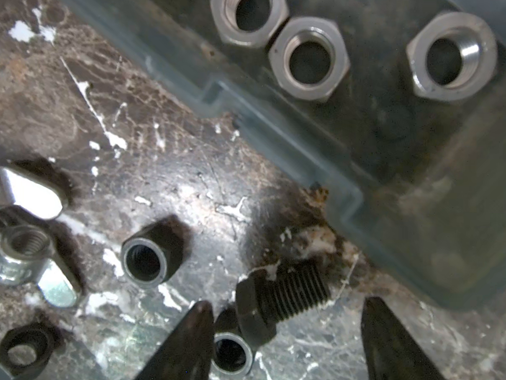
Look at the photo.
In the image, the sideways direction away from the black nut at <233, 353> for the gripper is right.
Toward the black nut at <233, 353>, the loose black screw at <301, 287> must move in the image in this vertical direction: down.
